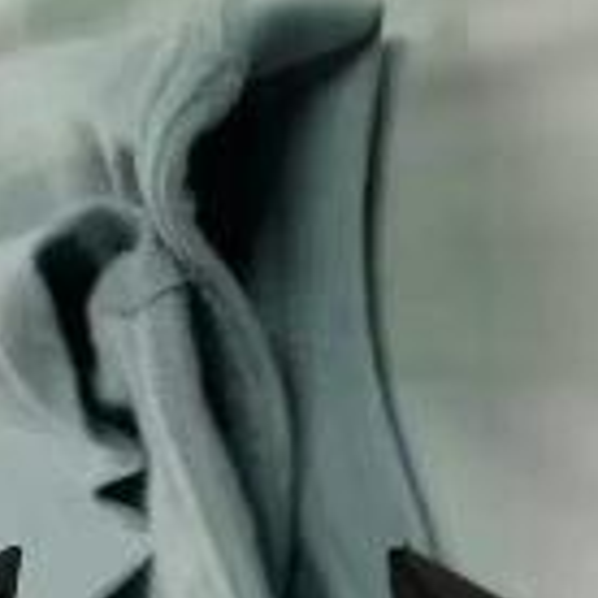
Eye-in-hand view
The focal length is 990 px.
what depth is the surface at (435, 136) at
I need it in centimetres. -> The distance from the camera to the surface at (435, 136) is 17.0 centimetres.
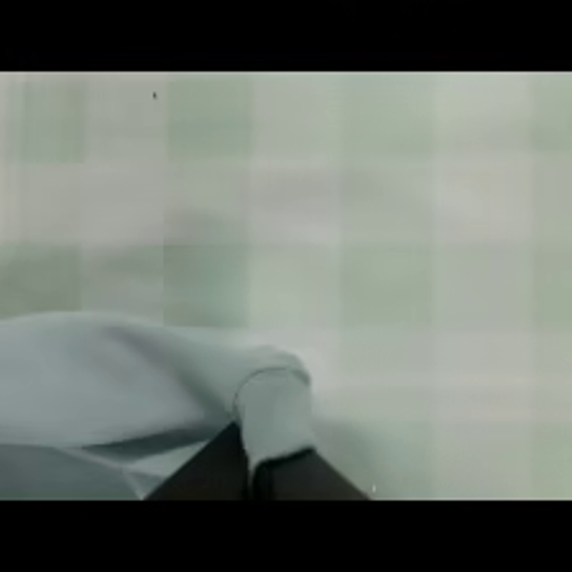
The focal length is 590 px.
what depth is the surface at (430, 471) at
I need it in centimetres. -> The distance from the camera to the surface at (430, 471) is 23.8 centimetres.
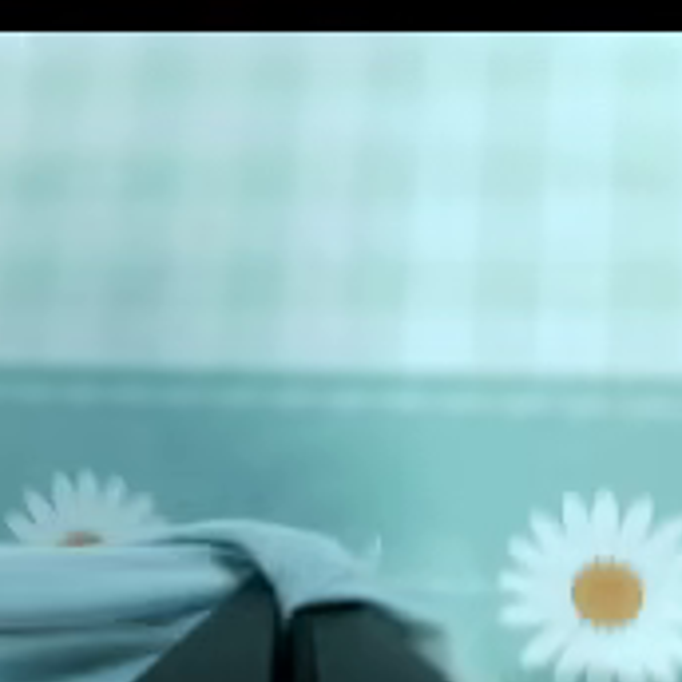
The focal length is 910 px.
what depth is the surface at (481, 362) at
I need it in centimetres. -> The distance from the camera to the surface at (481, 362) is 57.0 centimetres.
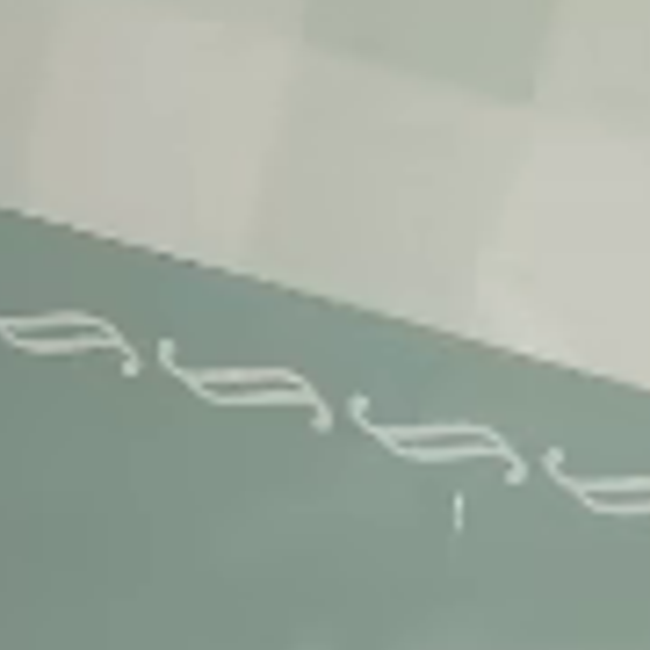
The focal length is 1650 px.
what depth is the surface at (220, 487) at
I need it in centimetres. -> The distance from the camera to the surface at (220, 487) is 29.5 centimetres.
